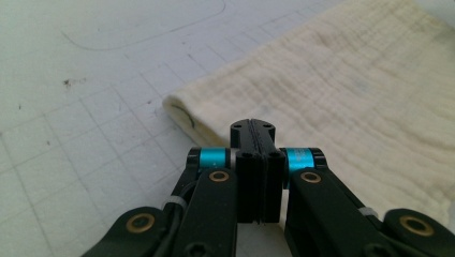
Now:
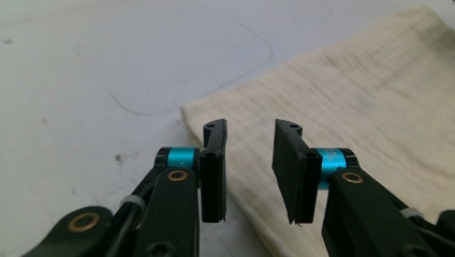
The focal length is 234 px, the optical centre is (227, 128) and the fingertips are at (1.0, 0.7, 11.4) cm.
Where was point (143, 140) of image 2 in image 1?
[92, 69]
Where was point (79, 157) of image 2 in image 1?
[27, 81]
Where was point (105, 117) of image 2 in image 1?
[55, 50]
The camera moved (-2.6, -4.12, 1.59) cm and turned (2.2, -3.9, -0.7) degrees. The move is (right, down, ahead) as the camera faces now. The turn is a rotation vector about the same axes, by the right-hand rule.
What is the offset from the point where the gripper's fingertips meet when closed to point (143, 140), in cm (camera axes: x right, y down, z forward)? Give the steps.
Same point in image 1: (92, 69)
Lens distortion: small
Without the rotation = (92, 69) rotated by (-2.2, 3.9, 0.7) degrees = (114, 79)
Disparity in y = 79 - 140 = -61 px
Pixels from centre = 79 - 128 = -49 px
Depth = (focal length * move down - pixels from centre * move ahead) / disparity = (234 * (-4.12) - (-49) * 1.59) / (-61) = (-964.08 - (-77.91)) / (-61) = -886.17 / (-61) = 14.5 cm
Right of the camera = (x - centre x) * depth / focal length = (143 - 227) * 14.5 / 234 = -5.2 cm
Down from the camera = (y - centre y) * depth / focal length = (140 - 128) * 14.5 / 234 = 0.7 cm
From the fingertips = (right, down, depth) - fingertips = (-5.2, 0.7, 14.5) - (1.0, 0.7, 11.4) = (-6.2, 0.0, 3.1) cm
Between the fingers? no
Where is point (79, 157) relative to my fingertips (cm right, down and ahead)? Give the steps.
Same point in image 1: (27, 81)
Lens distortion: small
Without the rotation = (27, 81) rotated by (-2.2, 3.9, 0.7) degrees = (55, 90)
Disparity in y = 90 - 157 = -67 px
Pixels from centre = 90 - 128 = -38 px
Depth = (focal length * move down - pixels from centre * move ahead) / disparity = (234 * (-4.12) - (-38) * 1.59) / (-67) = (-964.08 - (-60.42)) / (-67) = -903.66 / (-67) = 13.5 cm
Right of the camera = (x - centre x) * depth / focal length = (79 - 227) * 13.5 / 234 = -8.5 cm
Down from the camera = (y - centre y) * depth / focal length = (157 - 128) * 13.5 / 234 = 1.7 cm
From the fingertips = (right, down, depth) - fingertips = (-8.5, 1.7, 13.5) - (1.0, 0.7, 11.4) = (-9.5, 1.0, 2.1) cm
Between the fingers? no
